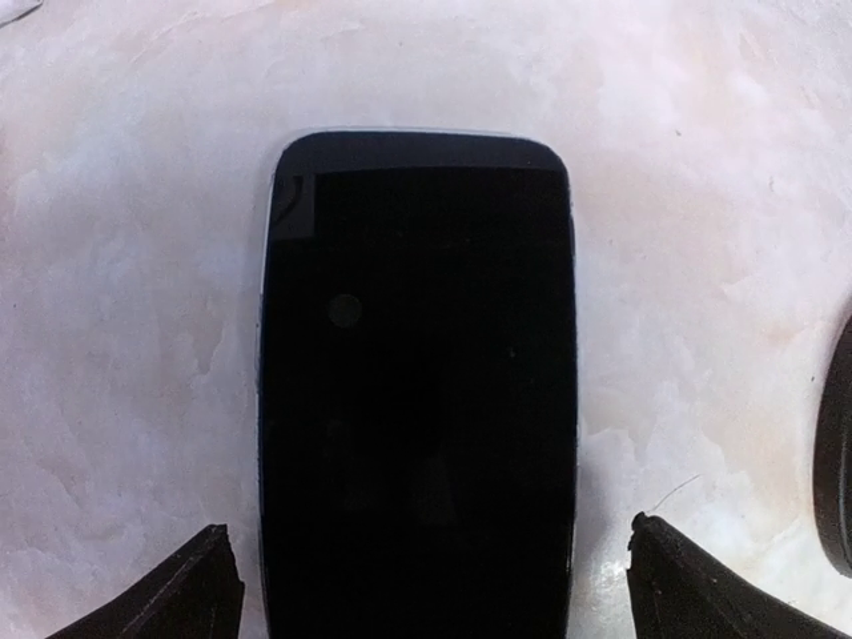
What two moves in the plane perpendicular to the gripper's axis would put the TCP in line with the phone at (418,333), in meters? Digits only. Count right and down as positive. [-0.003, -0.040]
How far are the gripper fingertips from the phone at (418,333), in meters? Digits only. 0.048
